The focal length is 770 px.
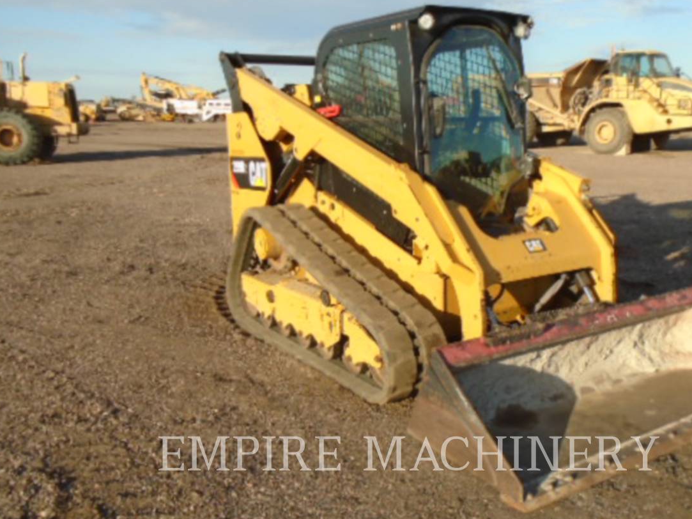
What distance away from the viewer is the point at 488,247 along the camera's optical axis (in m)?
4.30

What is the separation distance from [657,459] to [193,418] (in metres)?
2.44

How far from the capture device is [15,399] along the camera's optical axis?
454 cm

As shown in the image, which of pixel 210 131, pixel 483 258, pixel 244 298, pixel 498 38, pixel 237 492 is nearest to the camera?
pixel 237 492

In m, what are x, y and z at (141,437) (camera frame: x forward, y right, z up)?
(4.05, -1.06, -0.92)

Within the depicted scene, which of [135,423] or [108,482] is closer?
[108,482]

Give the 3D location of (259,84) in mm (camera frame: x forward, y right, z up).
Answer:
(5644, -620, 1268)

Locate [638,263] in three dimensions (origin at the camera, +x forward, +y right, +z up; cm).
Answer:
(756, 292, -3)

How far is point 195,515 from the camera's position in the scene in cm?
329

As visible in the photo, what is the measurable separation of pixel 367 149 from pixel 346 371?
1344 millimetres

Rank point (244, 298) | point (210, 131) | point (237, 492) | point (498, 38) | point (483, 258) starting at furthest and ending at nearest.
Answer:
point (210, 131) → point (244, 298) → point (498, 38) → point (483, 258) → point (237, 492)

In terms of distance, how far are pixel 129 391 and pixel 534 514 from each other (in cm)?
256

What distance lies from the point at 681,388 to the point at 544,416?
920mm

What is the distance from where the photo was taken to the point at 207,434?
4.09 m

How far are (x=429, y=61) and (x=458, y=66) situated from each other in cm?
33

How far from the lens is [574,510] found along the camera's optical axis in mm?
3243

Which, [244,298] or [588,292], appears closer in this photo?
[588,292]

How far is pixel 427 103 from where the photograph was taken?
459 centimetres

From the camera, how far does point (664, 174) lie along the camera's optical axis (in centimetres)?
1503

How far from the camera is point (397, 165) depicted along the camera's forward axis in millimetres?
4444

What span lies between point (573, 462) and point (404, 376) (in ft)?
3.29

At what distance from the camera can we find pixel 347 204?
5259 mm

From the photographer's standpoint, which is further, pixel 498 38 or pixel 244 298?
pixel 244 298
